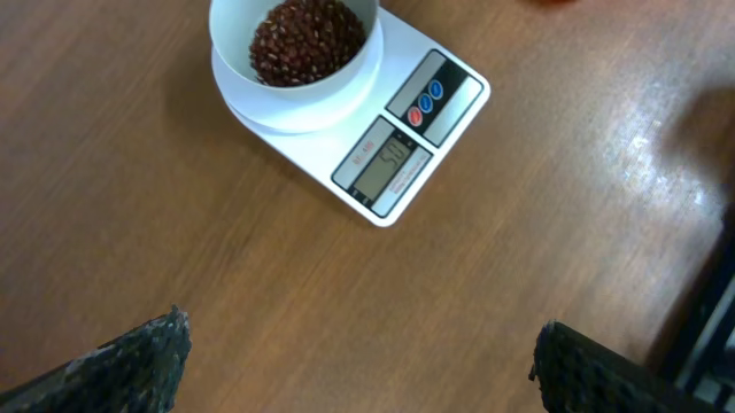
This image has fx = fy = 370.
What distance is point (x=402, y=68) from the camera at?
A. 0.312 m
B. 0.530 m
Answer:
A
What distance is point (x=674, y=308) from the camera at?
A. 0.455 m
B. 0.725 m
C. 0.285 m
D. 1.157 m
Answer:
C
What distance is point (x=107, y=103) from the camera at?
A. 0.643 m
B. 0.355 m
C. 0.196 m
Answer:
B
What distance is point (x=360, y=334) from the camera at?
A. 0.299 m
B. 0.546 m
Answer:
A
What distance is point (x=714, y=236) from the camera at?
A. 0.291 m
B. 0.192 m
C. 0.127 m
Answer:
A
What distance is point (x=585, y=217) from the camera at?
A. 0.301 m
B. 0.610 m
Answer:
A
